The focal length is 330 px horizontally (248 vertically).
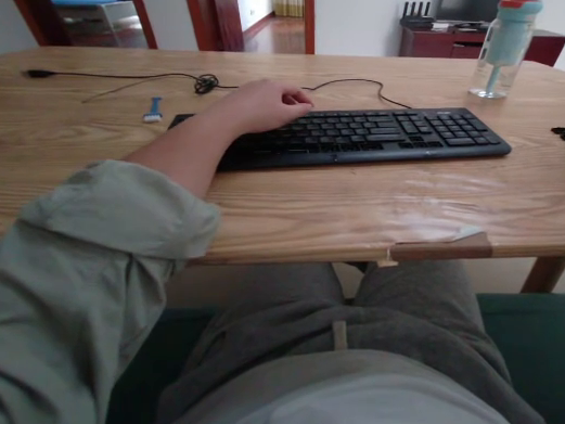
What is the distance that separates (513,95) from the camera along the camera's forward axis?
518 millimetres

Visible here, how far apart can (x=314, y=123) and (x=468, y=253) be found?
0.876 ft

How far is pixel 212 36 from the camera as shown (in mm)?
2505

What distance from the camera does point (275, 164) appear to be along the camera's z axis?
38.1 centimetres

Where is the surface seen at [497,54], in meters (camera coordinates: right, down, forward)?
(0.360, -0.340, 0.444)

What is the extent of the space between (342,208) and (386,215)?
0.042 m

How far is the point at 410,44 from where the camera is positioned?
1923 millimetres

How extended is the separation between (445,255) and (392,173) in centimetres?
12.5

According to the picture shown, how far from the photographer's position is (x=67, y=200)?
243 millimetres

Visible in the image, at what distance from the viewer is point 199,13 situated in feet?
7.385

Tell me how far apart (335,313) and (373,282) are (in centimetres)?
13.6

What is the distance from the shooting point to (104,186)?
0.813ft

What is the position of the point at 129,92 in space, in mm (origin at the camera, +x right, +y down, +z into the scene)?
(-255, -264, 574)

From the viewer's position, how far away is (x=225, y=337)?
48.9 cm

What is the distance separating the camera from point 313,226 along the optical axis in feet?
1.026

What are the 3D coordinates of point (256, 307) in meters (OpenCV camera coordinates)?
(-0.027, 0.162, 0.536)
